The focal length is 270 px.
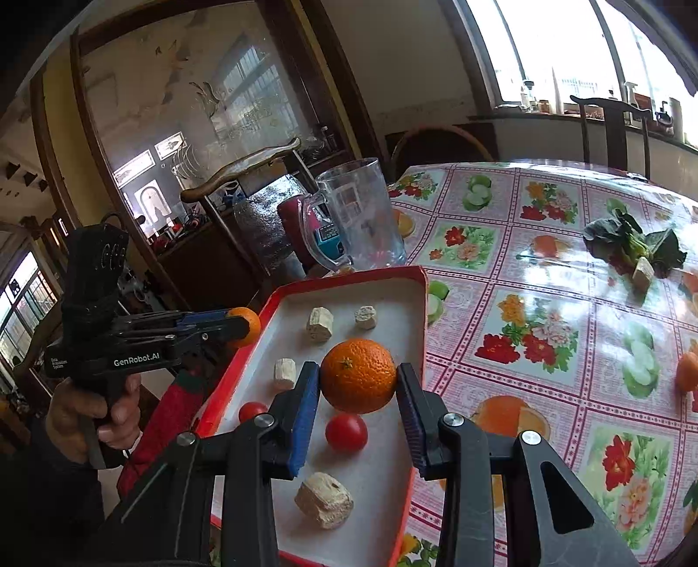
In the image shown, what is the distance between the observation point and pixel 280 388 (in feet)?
0.865

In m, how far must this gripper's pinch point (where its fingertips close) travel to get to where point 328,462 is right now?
0.112

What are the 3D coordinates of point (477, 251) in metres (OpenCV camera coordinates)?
(0.163, -0.065, 0.333)

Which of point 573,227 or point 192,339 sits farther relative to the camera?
point 573,227

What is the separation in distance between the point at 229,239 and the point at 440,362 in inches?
25.28

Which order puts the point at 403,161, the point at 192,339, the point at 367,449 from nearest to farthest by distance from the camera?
the point at 192,339 < the point at 367,449 < the point at 403,161

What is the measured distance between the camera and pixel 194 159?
1.040 m

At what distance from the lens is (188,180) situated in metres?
1.058

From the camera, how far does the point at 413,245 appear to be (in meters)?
0.396

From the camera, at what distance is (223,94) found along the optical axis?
0.960 meters

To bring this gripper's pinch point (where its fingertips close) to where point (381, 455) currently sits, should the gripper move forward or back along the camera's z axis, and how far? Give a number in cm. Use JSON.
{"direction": "forward", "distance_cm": 4.9}

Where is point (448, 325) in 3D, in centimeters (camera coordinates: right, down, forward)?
(9.3, 2.6, 25.9)

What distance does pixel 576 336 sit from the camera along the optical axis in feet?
0.613

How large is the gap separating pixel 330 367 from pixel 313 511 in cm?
10.9

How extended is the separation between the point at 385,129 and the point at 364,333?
1.846m

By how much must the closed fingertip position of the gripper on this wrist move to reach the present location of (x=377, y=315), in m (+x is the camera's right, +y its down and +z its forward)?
(0.023, -0.018, 0.171)

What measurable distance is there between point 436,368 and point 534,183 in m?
0.357

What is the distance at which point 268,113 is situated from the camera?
3.915 ft

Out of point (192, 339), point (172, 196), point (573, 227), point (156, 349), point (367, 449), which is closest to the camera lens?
point (156, 349)

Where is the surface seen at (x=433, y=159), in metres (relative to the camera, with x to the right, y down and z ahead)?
(0.518, -0.934, 1.565)

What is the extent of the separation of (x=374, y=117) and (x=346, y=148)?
0.432 meters

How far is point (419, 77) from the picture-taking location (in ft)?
3.958

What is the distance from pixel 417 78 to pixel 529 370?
178.4 centimetres

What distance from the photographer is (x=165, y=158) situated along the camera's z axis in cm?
94.7

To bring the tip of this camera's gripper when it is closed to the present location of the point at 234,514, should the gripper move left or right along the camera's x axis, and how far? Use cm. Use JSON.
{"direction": "left", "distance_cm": 2.8}

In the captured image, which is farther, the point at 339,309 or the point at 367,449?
the point at 339,309

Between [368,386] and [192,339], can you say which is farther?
[192,339]
